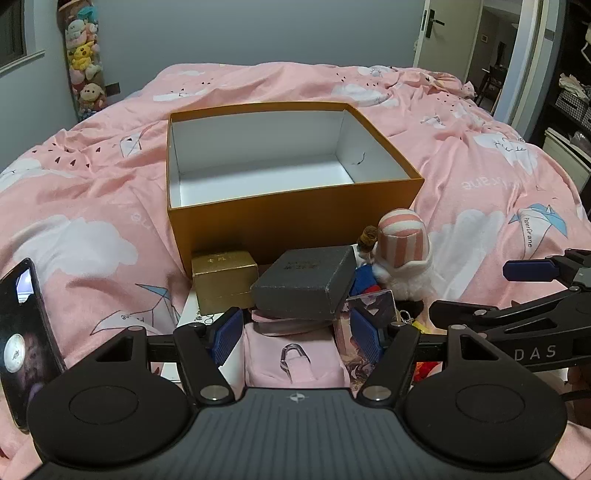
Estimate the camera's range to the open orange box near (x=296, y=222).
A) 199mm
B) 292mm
B) 292mm
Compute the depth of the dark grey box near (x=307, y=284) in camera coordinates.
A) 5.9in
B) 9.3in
B) 9.3in
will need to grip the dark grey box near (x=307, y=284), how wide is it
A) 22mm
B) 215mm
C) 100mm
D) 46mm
C) 100mm
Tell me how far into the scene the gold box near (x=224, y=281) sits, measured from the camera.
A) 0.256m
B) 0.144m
A) 0.256m
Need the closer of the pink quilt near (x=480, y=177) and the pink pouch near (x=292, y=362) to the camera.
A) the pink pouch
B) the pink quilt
A) the pink pouch
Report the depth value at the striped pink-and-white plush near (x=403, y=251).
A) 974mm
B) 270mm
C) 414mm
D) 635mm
B) 270mm
